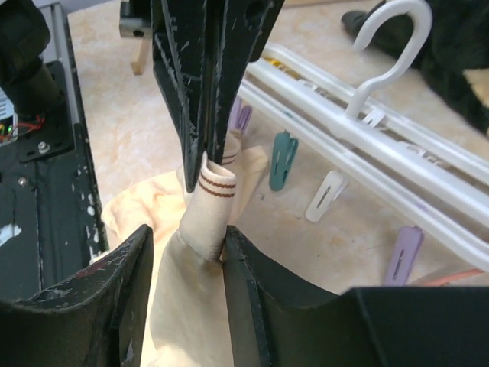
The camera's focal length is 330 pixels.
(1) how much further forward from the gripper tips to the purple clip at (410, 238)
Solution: 0.052 m
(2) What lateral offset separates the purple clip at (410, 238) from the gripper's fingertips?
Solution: Right: 0.169 m
